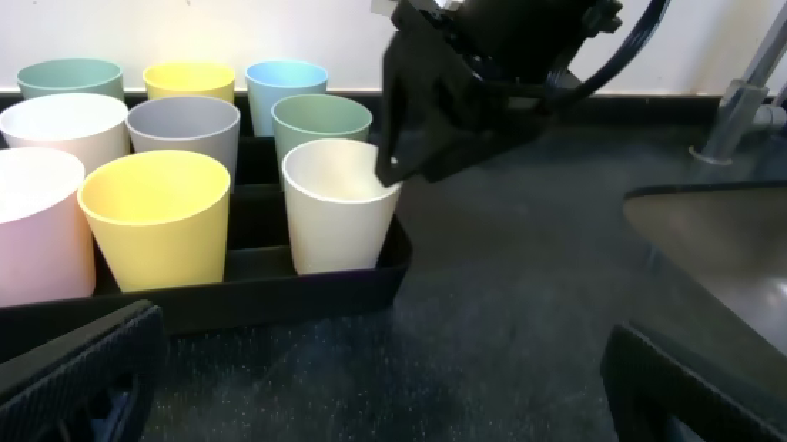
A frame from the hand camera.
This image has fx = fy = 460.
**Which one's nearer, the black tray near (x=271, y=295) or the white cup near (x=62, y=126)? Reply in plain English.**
Closer: the black tray

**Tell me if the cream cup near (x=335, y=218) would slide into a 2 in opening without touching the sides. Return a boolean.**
false

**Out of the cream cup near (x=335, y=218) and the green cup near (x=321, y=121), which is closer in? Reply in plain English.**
The cream cup, it seems.

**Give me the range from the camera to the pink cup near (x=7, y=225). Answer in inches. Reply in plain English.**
Maybe 8.3 in.

